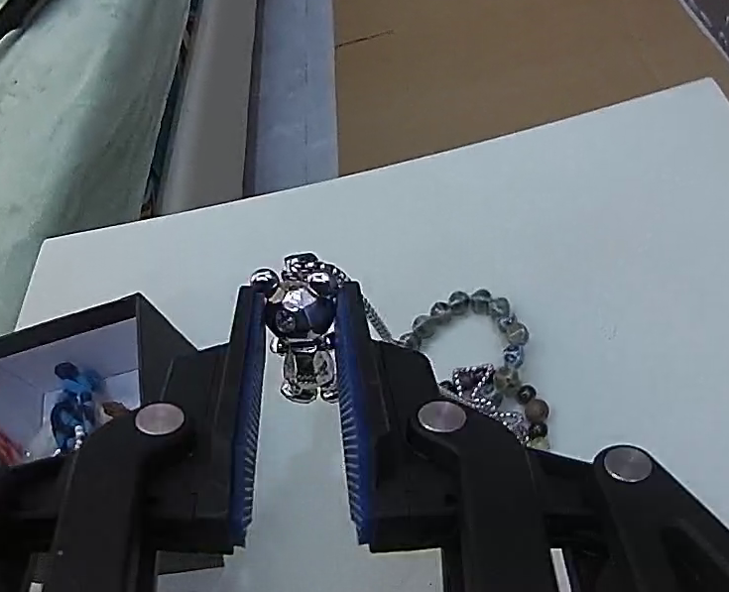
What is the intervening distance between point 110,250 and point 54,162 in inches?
6.22

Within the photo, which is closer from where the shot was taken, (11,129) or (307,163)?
(11,129)

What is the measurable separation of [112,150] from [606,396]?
0.470 metres

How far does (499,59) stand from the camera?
1.003 metres

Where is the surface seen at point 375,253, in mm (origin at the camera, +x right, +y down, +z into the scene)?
(6, -22, 314)

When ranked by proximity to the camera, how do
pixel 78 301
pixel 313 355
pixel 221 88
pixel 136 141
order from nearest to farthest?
pixel 313 355
pixel 78 301
pixel 136 141
pixel 221 88

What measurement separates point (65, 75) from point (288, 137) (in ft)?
1.833

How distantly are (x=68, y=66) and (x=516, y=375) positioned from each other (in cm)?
53.3

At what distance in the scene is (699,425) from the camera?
22.1 centimetres

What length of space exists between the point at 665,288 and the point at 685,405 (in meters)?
0.056

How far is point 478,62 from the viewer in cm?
101.7

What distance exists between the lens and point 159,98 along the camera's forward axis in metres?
0.636

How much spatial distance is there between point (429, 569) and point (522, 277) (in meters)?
0.138

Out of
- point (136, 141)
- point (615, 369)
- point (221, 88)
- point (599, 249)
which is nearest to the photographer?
point (615, 369)

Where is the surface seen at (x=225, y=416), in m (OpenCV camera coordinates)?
(-0.020, 0.019, 0.090)

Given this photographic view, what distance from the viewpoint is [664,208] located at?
273 millimetres

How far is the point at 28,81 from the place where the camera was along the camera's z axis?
544 mm

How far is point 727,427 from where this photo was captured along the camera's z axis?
0.216 meters

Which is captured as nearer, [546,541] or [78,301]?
[546,541]

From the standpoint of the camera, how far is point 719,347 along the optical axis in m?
0.233

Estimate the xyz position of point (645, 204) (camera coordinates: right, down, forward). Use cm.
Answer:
(13.9, -3.8, 27.7)

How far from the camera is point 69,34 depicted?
58.2 cm

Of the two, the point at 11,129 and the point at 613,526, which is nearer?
the point at 613,526
